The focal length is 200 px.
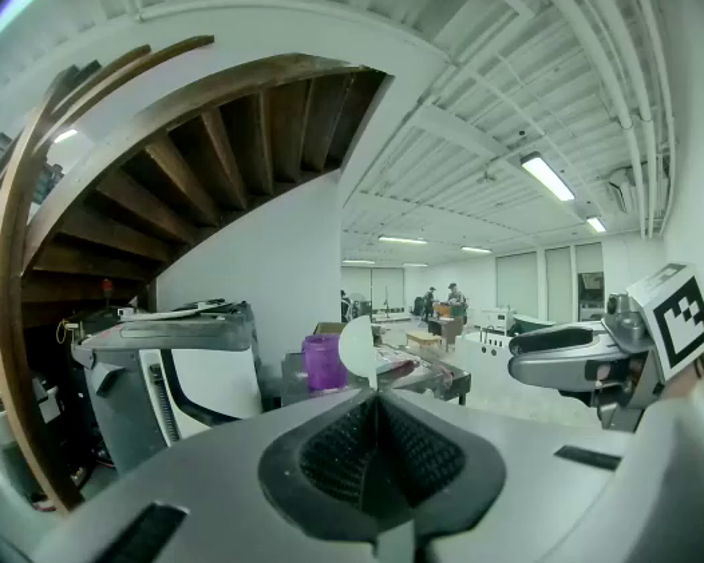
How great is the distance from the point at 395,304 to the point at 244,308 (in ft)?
14.689

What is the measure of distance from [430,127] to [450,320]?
3.871m

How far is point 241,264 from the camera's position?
1.792 meters

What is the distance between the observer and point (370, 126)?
4.283 ft

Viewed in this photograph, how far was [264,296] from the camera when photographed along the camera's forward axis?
72.99 inches

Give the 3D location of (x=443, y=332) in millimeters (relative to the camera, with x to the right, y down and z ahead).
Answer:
(2023, 1131, 4132)

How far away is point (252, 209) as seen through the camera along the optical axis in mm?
1796

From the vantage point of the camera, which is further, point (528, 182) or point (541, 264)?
point (541, 264)

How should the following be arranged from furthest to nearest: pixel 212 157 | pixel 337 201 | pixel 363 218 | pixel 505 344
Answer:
pixel 363 218
pixel 505 344
pixel 337 201
pixel 212 157

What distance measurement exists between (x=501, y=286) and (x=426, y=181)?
4.367m

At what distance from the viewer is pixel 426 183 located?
246.7 cm

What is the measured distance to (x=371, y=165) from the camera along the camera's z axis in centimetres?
182.0

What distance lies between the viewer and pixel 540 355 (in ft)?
0.424

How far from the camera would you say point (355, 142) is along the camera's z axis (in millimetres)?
1575

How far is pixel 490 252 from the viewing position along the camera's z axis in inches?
186.09

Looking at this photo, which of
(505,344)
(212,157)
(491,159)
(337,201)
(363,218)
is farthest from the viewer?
(363,218)

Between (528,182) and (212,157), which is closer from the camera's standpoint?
(212,157)

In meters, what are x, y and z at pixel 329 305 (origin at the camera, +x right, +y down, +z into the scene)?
(-0.229, 0.248, 2.081)

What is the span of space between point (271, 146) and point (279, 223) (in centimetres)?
74.1

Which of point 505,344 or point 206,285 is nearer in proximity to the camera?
point 206,285

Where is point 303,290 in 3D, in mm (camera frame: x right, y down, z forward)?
(-483, 91, 1986)

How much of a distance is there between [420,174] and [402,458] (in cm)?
274.0

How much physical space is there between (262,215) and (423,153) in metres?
1.752
